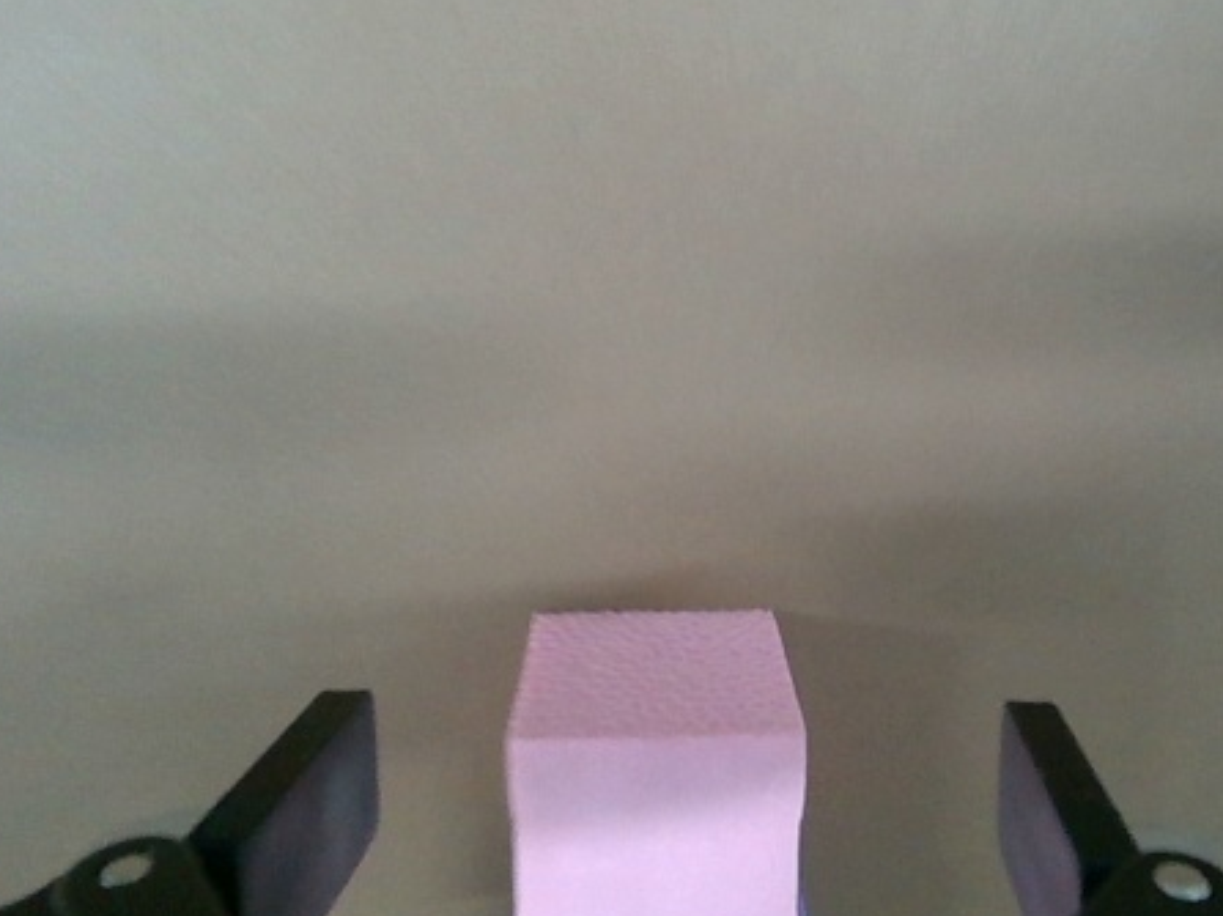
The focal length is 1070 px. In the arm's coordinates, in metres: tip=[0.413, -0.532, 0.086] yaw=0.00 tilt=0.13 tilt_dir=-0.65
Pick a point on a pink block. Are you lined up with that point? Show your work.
Pink block: pixel (654, 750)
Where the gripper would land: (673, 546)
Offset right in the picture ≈ -0.006 m
Offset up in the picture ≈ -0.015 m
Picture right, in the arm's axes = (cos(yaw), sin(yaw)) = (cos(0.00), sin(0.00)) = (1.000, 0.000)
Picture up, in the arm's axes = (-sin(yaw), cos(yaw)) = (0.000, 1.000)
Move = offset right * picture right + offset up * picture up = -0.006 * (1.000, 0.000) + (-0.015) * (0.000, 1.000) = (-0.006, -0.015) m
New position = tip + move = (0.413, -0.532) + (-0.006, -0.015) = (0.407, -0.547) m
Distance to move = sqrt((-0.006)^2 + (-0.015)^2) = 0.016 m
Lined up (within 0.02 m)? 0.016 < 0.02, so yes
